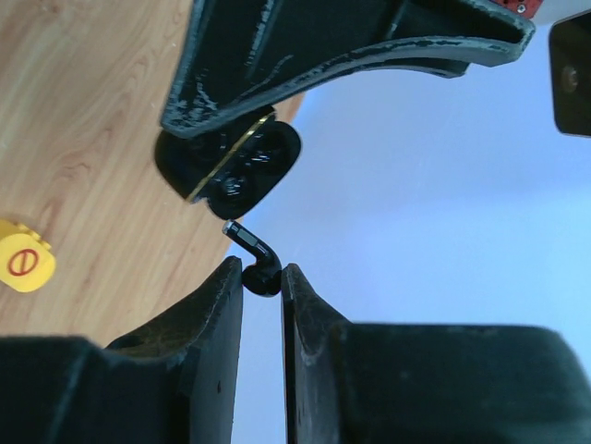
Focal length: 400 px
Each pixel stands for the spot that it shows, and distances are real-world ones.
d(point (464, 46), point (479, 311)) = 0.529 m
d(point (451, 187), point (61, 147)) = 0.528 m
d(point (520, 85), point (162, 102)) = 0.543 m
less depth (point (163, 360) vs point (162, 102)) = point (163, 360)
